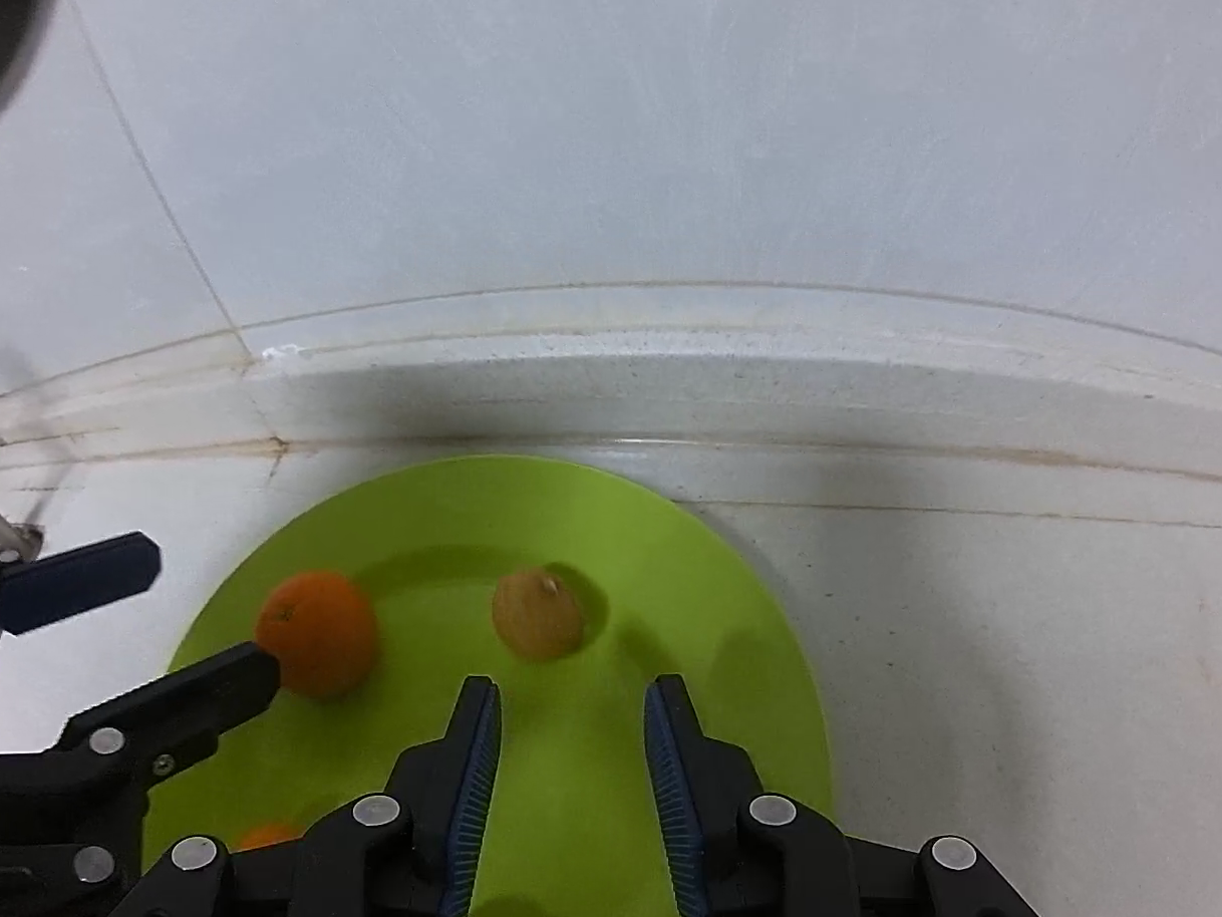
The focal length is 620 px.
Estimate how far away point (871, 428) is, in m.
0.211
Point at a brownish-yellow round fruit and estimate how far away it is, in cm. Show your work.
Location: (538, 618)
Opposite edges: (519, 571), (552, 658)
Apparent size = sqrt((552 - 519)**2 + (658 - 571)**2) = 93 px
Real size ~ 2.8 cm
Depth = focal length * real size / apparent size = 620 * 2.8 / 93 = 18.7 cm
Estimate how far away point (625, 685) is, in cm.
17.7
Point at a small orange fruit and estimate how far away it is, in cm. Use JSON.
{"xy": [314, 623], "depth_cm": 17.2}
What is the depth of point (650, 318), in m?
0.205
